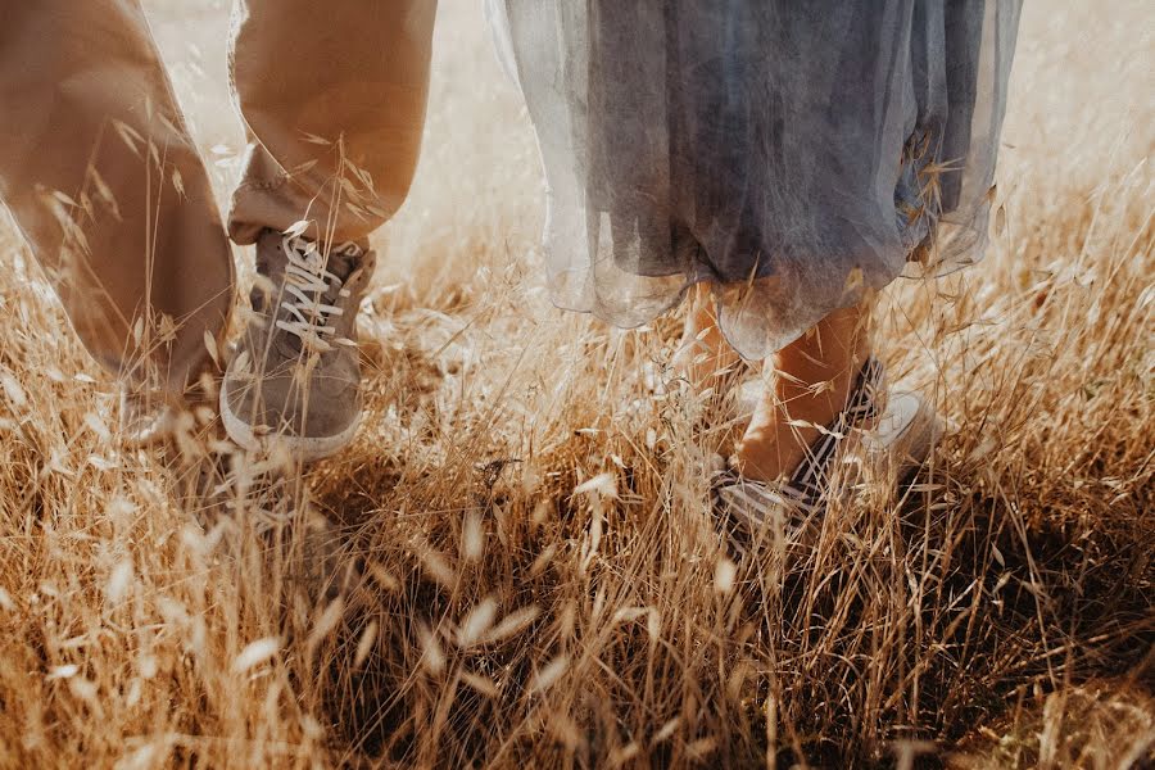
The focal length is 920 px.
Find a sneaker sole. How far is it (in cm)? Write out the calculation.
Location: (289, 440)
Edges: (221, 421), (347, 445)
Apparent size = √((347 - 221)² + (445 - 421)²) = 128 px
Physical size ≈ 10.2 cm
Depth = focal length × physical size / apparent size = 920 × 10.2 / 128 = 73.3 cm
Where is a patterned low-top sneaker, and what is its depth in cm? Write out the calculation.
Location: (816, 475)
Edges: (729, 531), (922, 401)
Apparent size = √((922 - 729)² + (531 - 401)²) = 233 px
Physical size ≈ 18.4 cm
Depth = focal length × physical size / apparent size = 920 × 18.4 / 233 = 72.7 cm
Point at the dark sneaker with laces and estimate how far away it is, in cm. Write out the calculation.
Location: (298, 348)
Edges: (285, 445), (316, 243)
Apparent size = √((316 - 285)² + (445 - 243)²) = 204 px
Physical size ≈ 17.0 cm
Depth = focal length × physical size / apparent size = 920 × 17.0 / 204 = 76.7 cm
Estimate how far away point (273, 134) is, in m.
0.725
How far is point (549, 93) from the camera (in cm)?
66.7
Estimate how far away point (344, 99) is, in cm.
71.4
